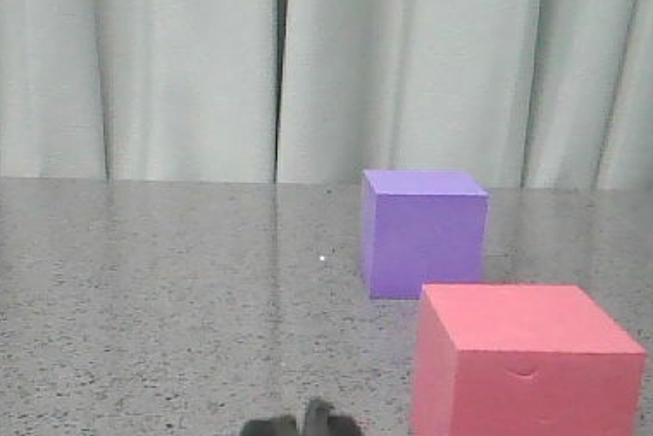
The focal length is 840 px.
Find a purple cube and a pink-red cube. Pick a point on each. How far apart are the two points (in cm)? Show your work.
Purple cube: pixel (421, 216), depth ≈ 45.2 cm
Pink-red cube: pixel (528, 374), depth ≈ 26.3 cm
Gap in the image plane ≈ 6.3 cm
Depth gap = 45.2 - 26.3 = 18.9 cm
Distance = √(gap in the image plane² + depth gap²) = √(6.3² + 18.9²) = 19.9 cm
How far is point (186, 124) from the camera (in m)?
0.710
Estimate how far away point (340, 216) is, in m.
0.629
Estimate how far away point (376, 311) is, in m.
0.449
